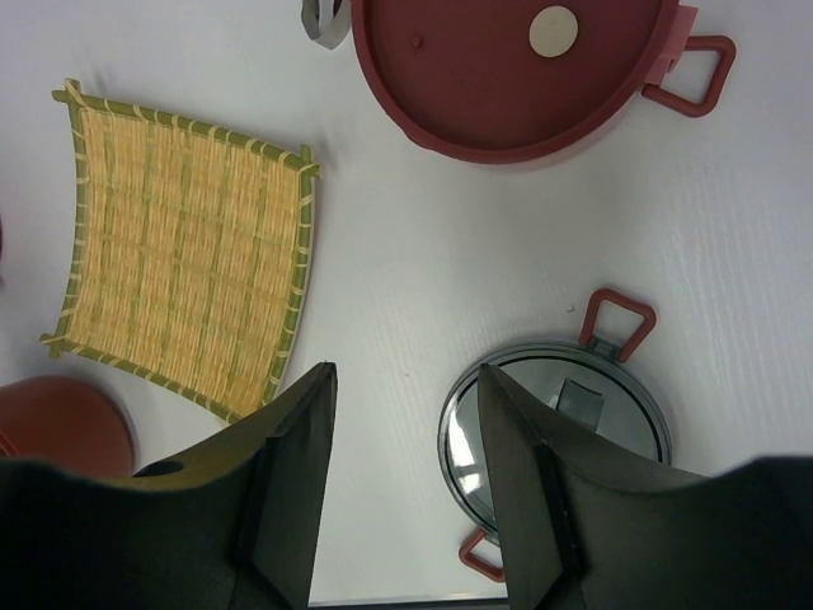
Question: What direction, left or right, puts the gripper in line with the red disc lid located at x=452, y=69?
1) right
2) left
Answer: 1) right

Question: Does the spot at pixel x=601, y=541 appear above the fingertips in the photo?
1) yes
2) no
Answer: 2) no

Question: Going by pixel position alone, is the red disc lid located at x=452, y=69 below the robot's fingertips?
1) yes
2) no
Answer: 2) no

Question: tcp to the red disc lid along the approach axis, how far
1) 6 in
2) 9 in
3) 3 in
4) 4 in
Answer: 1) 6 in

